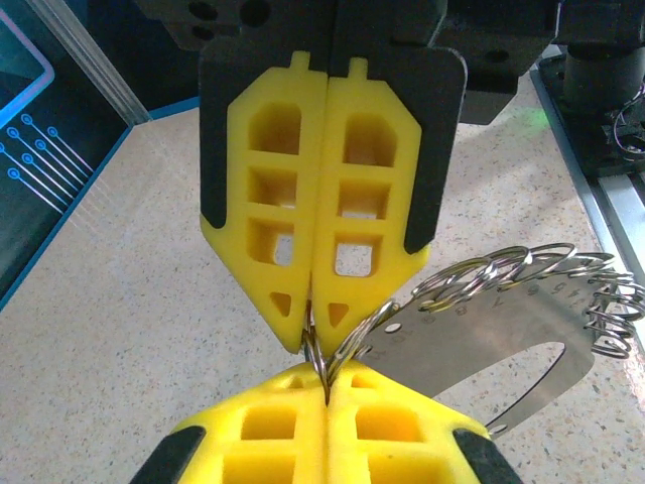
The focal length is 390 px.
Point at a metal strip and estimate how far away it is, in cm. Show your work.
Location: (126, 100)
Endpoints: (80, 66), (100, 49)
Size in pixels = √((100 − 80)² + (66 − 49)²) = 26 px
Physical size ≈ 5.0 cm
Distance = focal length × physical size ÷ size in pixels = 390 × 5.0 ÷ 26 = 75.0 cm
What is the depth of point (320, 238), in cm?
8.4
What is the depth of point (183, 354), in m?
0.374
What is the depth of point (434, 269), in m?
0.337
